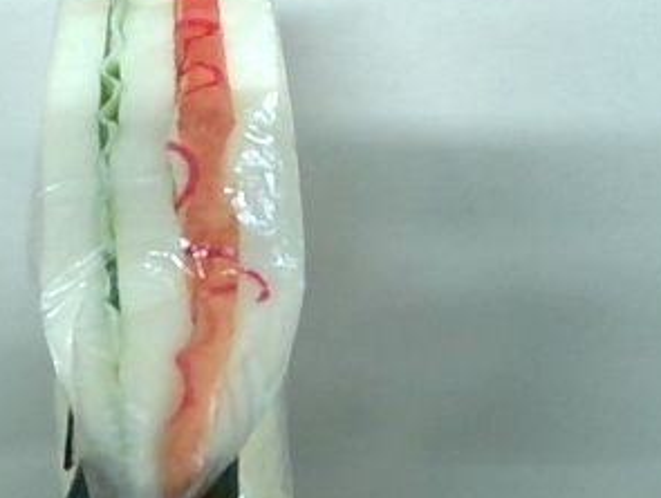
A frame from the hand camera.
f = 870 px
When the sandwich located at x=169, y=247 and the surface at x=597, y=108 are compared by camera distance, the farther is the surface at x=597, y=108.
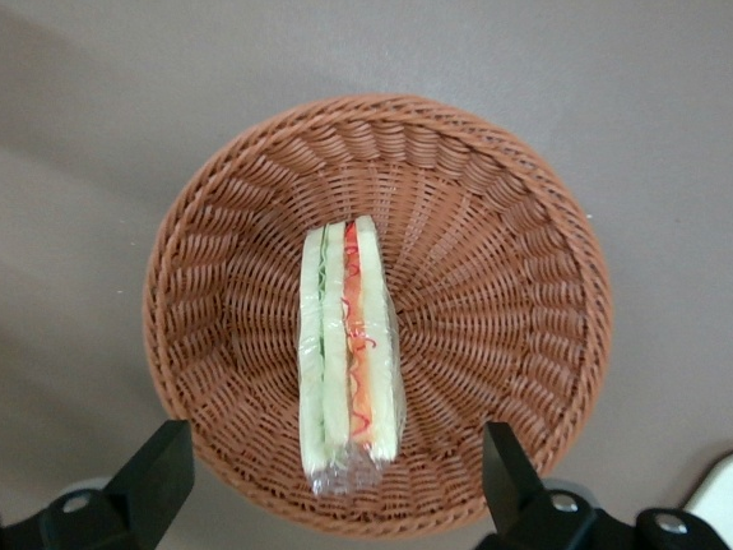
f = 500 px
When the sandwich located at x=346, y=354 and the surface at x=652, y=276 are compared by camera distance, the farther is the surface at x=652, y=276.
